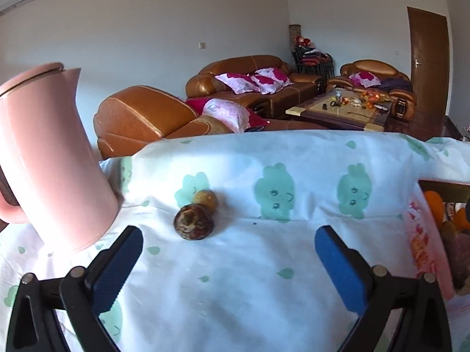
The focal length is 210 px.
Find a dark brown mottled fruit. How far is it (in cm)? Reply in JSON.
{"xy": [193, 223], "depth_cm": 19.5}
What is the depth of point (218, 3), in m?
2.309
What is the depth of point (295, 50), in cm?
342.5
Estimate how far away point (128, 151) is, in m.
1.255
